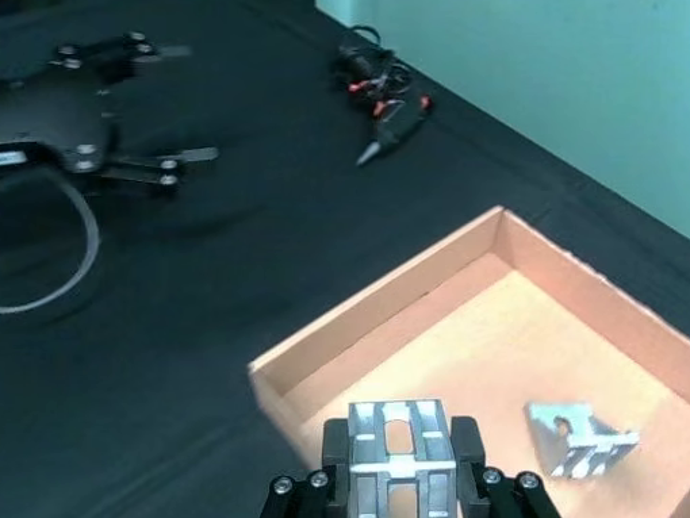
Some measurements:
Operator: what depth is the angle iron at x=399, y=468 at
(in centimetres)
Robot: 14.7cm
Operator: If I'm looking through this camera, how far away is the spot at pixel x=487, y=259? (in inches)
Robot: 14.9in
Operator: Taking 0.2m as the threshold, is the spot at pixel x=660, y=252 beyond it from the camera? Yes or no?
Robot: Yes
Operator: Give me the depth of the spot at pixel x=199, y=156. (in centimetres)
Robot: 30.1cm
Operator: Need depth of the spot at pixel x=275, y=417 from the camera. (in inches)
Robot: 11.3in
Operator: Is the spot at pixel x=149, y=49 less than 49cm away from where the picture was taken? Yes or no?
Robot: Yes
